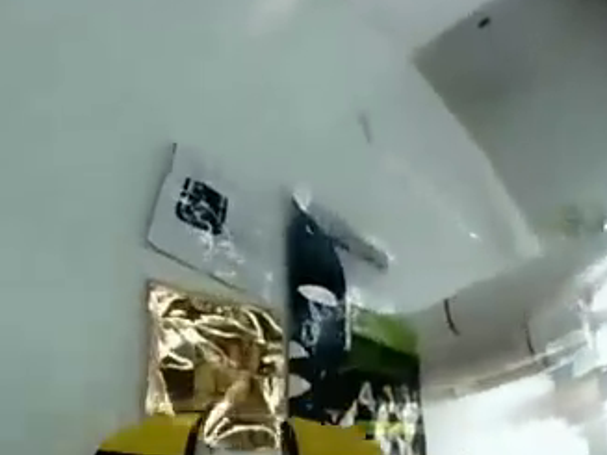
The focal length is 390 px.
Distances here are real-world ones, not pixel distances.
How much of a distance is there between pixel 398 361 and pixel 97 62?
0.789 ft

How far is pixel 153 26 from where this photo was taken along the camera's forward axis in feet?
0.695

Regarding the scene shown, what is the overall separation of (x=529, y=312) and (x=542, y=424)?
21.19 inches

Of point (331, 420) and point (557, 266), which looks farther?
point (557, 266)

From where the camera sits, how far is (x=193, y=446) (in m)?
0.088

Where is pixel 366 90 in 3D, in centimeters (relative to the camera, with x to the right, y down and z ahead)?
(8.2, -17.1, 46.8)

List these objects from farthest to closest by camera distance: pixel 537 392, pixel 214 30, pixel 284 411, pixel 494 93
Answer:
pixel 494 93
pixel 537 392
pixel 214 30
pixel 284 411

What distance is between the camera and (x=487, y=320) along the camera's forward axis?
21.7 cm

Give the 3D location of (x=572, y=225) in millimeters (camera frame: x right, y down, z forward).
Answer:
(757, -13, 909)

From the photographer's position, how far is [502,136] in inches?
97.76

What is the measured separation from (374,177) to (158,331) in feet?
0.847

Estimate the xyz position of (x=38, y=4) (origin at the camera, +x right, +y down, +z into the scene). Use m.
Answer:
(-0.136, -0.123, 0.149)

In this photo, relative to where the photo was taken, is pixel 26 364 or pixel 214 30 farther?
pixel 214 30

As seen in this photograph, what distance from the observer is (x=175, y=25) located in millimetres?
232

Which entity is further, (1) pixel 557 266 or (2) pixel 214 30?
(2) pixel 214 30

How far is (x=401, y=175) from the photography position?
0.407 meters

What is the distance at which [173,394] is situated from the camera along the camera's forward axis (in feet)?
0.394

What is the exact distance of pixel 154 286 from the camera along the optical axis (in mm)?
137

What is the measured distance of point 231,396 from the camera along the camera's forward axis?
0.447 feet

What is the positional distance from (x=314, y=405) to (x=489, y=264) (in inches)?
19.50

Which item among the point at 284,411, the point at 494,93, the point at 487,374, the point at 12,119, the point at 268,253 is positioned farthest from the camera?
the point at 494,93

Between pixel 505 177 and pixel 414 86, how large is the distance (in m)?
1.981

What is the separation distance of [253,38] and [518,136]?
2.646m
